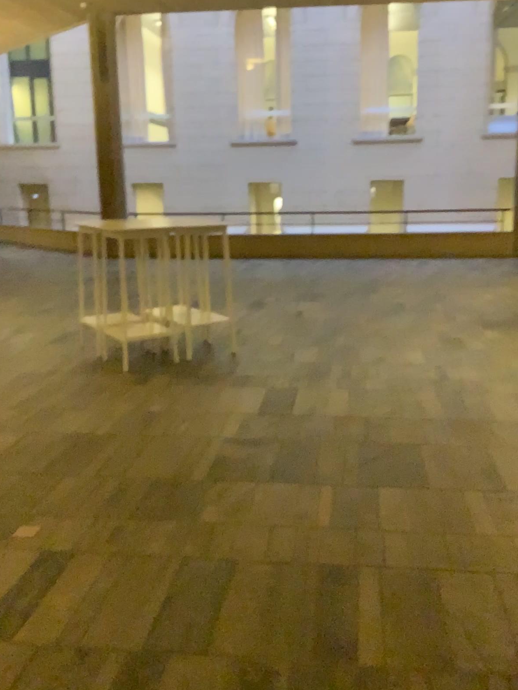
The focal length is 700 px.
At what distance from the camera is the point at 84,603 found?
2640mm

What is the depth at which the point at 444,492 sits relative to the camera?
3474 mm

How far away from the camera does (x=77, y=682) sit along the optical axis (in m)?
2.25

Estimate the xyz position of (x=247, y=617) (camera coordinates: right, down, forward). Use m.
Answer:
(-0.04, 0.97, 2.56)

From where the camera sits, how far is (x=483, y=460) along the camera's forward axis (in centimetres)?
384

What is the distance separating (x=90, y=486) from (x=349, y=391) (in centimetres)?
199

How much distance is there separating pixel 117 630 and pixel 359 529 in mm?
1164

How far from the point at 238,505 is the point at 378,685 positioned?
1.32m

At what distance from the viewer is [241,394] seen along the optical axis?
16.0 ft

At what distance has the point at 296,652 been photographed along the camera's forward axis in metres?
2.36

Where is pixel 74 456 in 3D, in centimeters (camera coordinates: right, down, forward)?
(-104, 63, 401)

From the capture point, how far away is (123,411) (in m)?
4.66

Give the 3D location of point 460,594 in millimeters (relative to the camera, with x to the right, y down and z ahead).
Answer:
(752, 930, 2651)

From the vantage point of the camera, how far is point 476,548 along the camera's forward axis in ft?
9.72

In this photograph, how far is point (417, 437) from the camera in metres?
4.18

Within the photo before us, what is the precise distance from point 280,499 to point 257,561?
0.58 m
